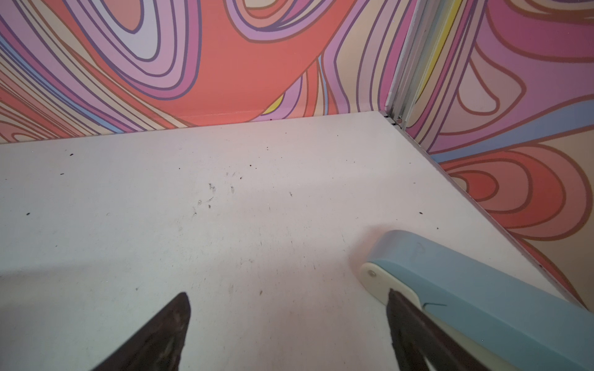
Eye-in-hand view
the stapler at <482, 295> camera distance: 12 centimeters
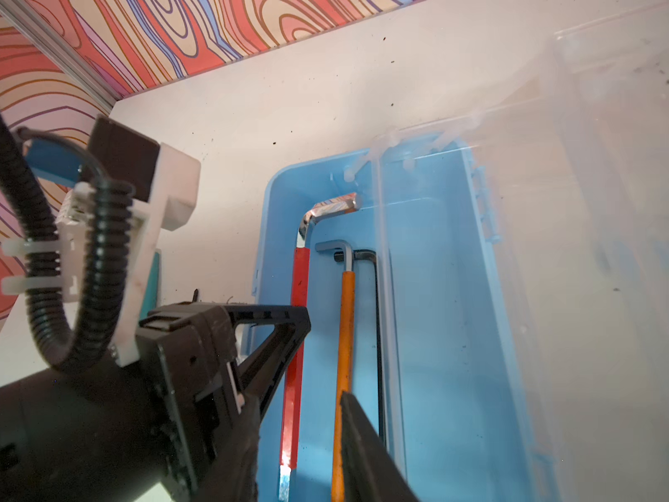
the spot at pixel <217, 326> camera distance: 10 centimeters
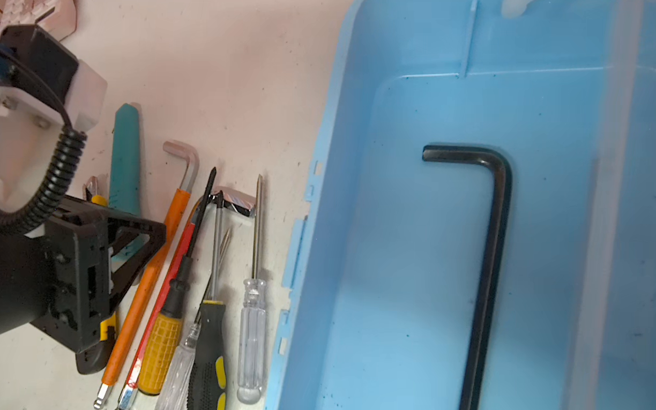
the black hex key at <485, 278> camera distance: 21 centimeters
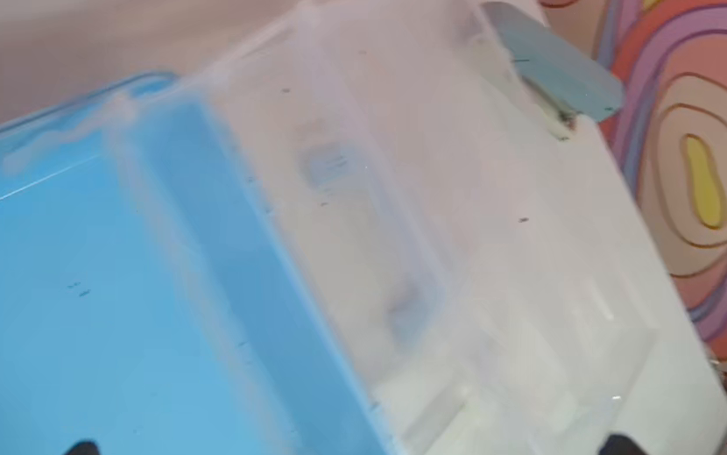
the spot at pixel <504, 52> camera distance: 50 centimeters
